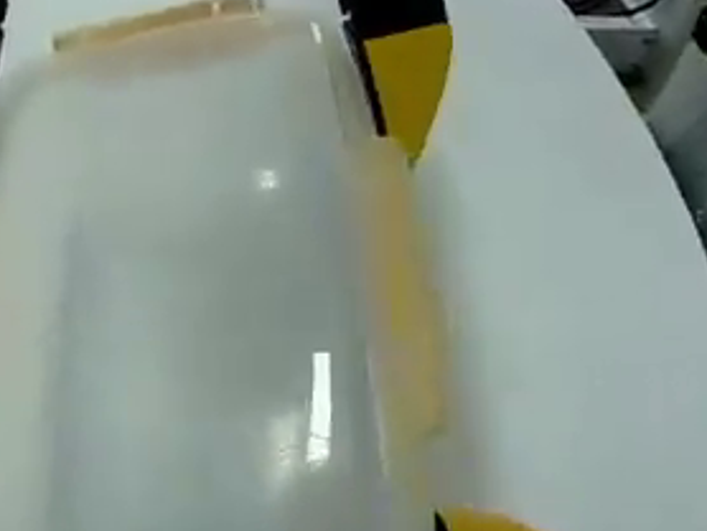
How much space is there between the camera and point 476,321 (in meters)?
0.18

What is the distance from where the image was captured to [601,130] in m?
0.22

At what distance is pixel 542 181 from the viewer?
0.20m

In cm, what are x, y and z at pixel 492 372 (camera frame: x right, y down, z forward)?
(4.7, 3.4, 17.3)

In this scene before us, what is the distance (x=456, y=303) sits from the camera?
7.21 inches

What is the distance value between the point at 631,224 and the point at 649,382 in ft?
0.20

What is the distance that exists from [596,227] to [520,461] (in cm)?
9.2

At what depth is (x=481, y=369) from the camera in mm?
173

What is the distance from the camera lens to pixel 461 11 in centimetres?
24.6

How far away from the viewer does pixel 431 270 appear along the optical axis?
18.8 centimetres

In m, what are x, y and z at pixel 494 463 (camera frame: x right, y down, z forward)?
(0.048, 0.061, 0.161)

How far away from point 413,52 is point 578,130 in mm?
134

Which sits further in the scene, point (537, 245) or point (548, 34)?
point (548, 34)

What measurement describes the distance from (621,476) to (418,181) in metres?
0.13

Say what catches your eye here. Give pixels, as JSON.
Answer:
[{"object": "clear container", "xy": [158, 412]}]

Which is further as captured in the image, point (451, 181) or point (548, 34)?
point (548, 34)

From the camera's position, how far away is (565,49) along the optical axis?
237mm
